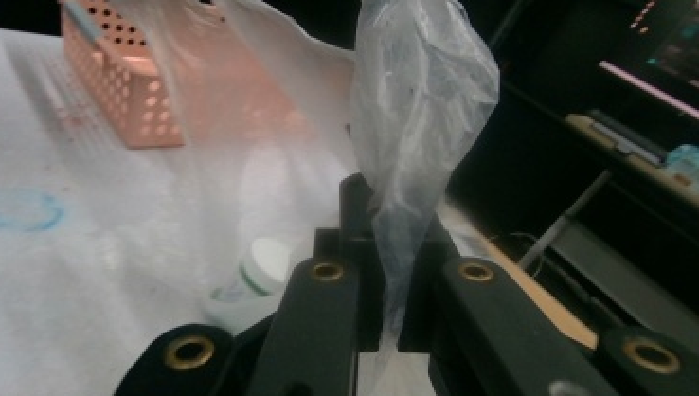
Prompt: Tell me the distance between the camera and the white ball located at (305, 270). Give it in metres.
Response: white ball not found

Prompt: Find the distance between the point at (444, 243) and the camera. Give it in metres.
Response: 0.081 meters

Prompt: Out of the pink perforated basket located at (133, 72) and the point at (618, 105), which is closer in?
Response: the pink perforated basket located at (133, 72)

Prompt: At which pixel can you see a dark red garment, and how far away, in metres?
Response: no dark red garment in this image

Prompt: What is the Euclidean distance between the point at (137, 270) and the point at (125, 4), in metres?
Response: 0.177 meters

